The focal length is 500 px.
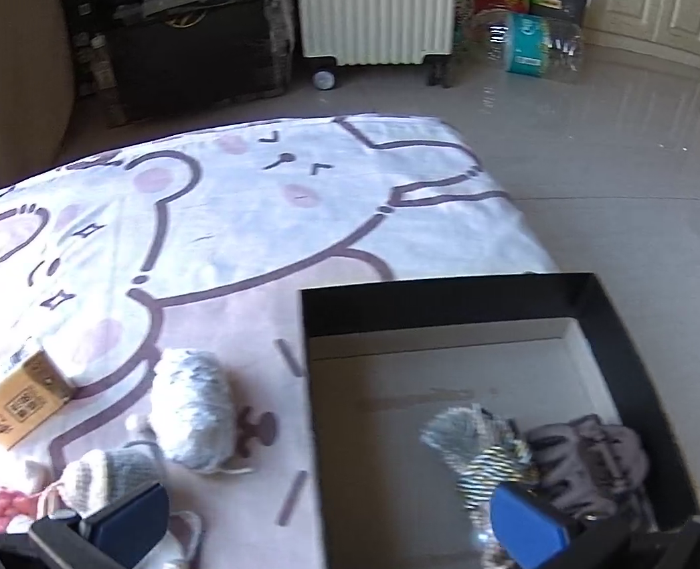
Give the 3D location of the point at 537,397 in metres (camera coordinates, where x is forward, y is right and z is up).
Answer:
(0.313, 0.127, -0.073)

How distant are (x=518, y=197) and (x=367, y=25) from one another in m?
0.540

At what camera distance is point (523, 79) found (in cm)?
118.0

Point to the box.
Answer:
(317,435)

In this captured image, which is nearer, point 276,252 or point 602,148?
point 276,252

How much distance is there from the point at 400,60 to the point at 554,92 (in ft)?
1.334

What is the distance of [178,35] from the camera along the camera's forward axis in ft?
2.944

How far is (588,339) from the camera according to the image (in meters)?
0.313

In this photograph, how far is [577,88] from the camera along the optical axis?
1.178m

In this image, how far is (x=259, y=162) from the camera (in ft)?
1.728

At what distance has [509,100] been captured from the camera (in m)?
1.073

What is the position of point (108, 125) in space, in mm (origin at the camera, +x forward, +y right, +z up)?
(1010, -543, 384)

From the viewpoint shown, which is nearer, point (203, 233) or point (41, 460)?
point (41, 460)

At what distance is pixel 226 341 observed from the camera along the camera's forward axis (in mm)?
348

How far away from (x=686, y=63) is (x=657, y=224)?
1.460 metres

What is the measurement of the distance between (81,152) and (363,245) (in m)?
0.822

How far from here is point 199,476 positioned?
0.901ft

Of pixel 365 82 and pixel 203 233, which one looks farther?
pixel 365 82
